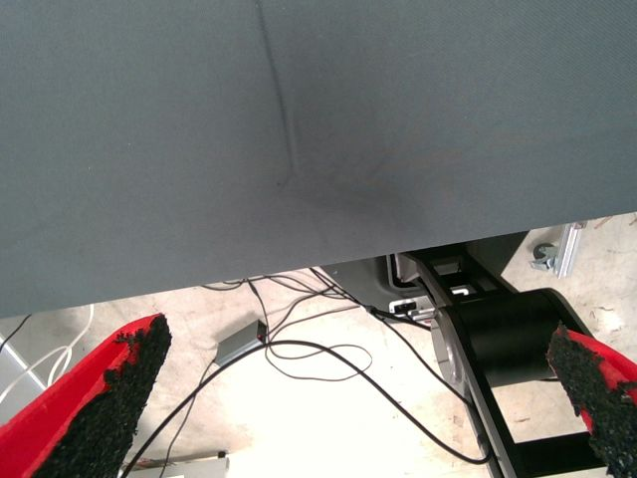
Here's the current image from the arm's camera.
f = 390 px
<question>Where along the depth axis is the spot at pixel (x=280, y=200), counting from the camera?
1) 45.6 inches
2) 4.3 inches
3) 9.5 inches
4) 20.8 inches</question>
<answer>3</answer>
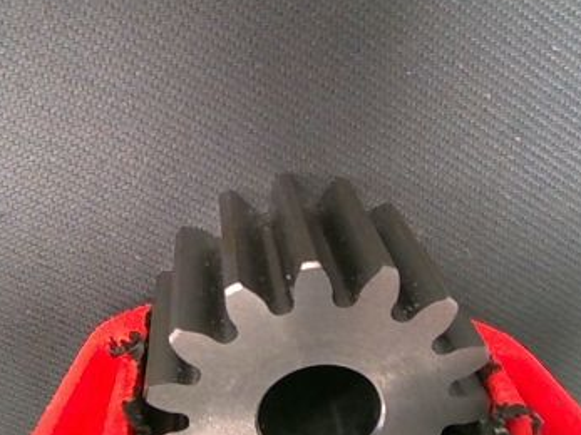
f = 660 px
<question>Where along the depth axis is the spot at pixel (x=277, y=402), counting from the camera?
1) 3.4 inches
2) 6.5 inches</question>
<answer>1</answer>
